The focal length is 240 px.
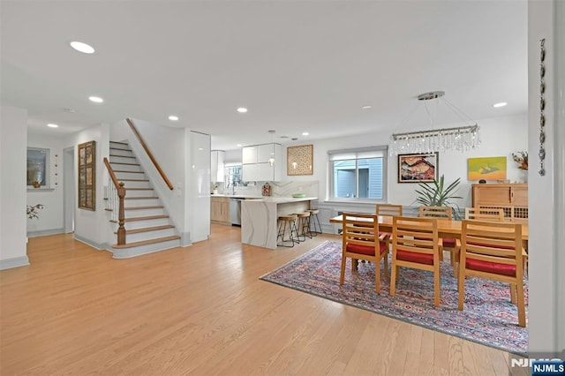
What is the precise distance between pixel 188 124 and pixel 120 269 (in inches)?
110

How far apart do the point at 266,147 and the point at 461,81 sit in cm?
498

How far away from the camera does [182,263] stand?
3.90 meters

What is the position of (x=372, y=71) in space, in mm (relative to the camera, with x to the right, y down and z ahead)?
(942, -1218, 2492)

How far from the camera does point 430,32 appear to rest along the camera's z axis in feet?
6.07

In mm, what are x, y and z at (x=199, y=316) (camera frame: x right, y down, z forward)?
(-804, 1251, 2330)

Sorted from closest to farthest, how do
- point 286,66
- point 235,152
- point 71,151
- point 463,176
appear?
point 286,66 → point 463,176 → point 71,151 → point 235,152

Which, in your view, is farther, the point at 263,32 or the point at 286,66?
the point at 286,66

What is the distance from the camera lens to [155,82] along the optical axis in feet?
9.04

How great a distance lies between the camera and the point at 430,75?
260cm

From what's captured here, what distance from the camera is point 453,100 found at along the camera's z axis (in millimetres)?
3412

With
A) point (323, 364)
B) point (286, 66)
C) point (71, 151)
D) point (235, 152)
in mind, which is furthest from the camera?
point (235, 152)

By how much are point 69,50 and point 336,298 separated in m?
3.52

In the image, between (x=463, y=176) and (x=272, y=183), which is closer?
(x=463, y=176)

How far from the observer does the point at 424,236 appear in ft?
8.35

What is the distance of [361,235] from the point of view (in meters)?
2.96

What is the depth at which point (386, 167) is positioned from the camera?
5.52 m

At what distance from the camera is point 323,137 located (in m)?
6.15

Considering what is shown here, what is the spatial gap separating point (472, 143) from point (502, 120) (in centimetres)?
178

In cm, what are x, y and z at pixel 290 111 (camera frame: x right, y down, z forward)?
(12, -125, 392)

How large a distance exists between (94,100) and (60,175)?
13.4 ft

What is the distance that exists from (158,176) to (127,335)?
4.29 m

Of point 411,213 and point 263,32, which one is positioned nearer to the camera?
point 263,32
